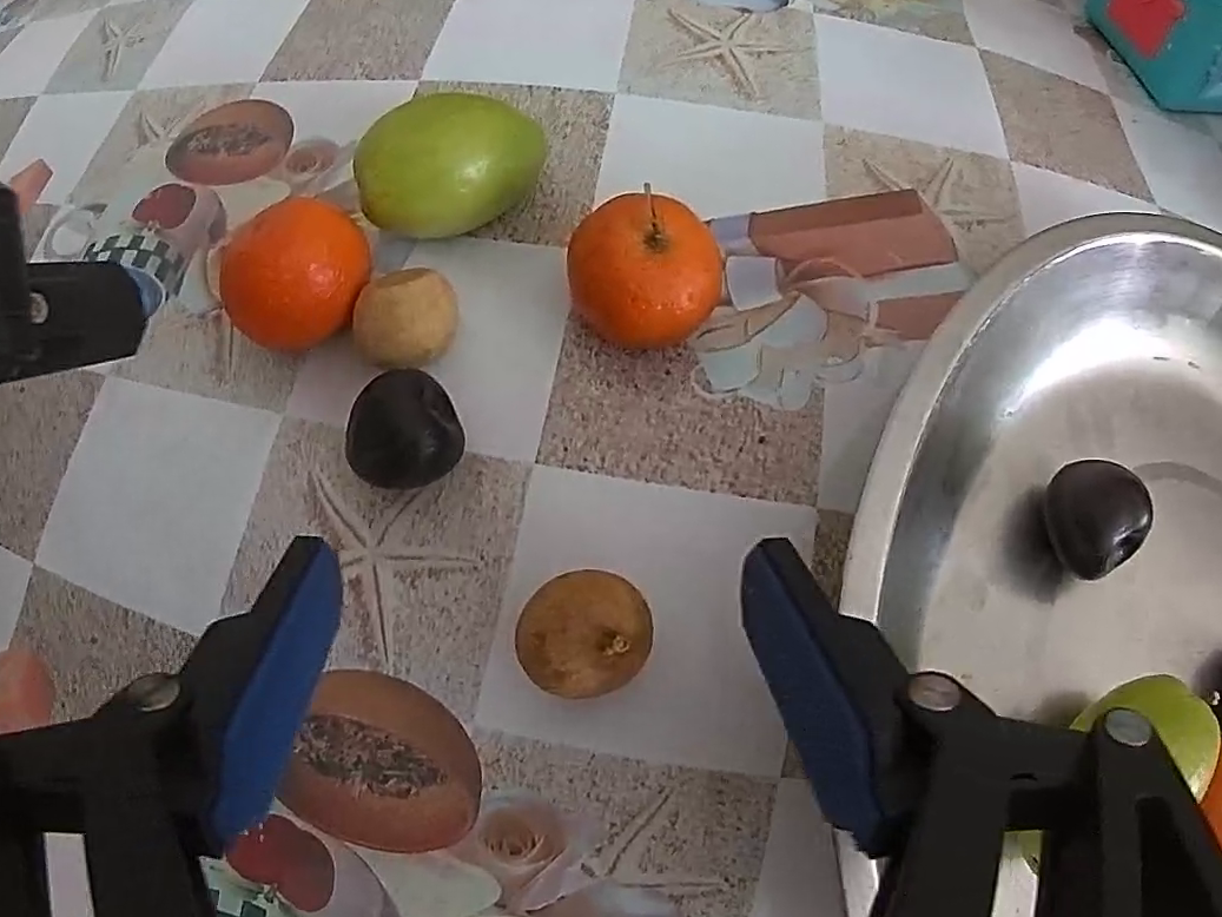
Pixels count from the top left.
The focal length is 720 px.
If every pixel's x were replaced by width minus x, which side would the tangerine near (292, 272) land on, left or right? Answer: right
Moving sideways, through which edge could the small tan fruit near (410, 310) leave the frame only after the longer trip: right or left? Answer: right
As the camera sees it, on which side, left or right, is the dark fruit near (1098, 512) free to be touched without a sideways swipe also catching the small tan fruit near (410, 310)? Answer: right
If the aim is to nudge the dark fruit near (1098, 512) so it ends up nearer the tangerine near (292, 272), should the gripper contact the dark fruit near (1098, 512) on its right or left side from the camera's perspective? Answer: right
